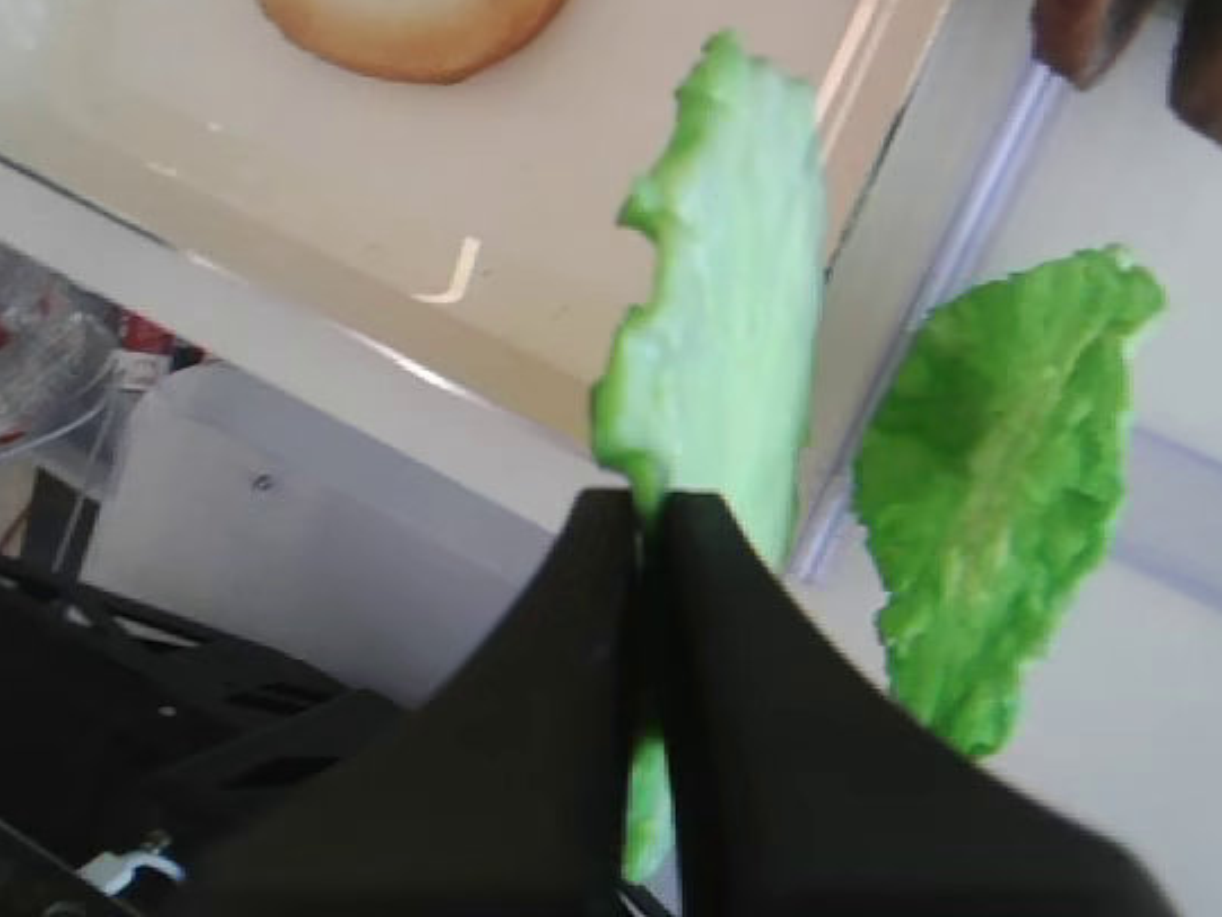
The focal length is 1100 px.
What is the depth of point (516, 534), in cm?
56.9
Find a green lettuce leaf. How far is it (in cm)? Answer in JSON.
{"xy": [990, 459], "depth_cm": 25.0}
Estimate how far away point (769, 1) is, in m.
0.281
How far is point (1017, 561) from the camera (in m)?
0.211
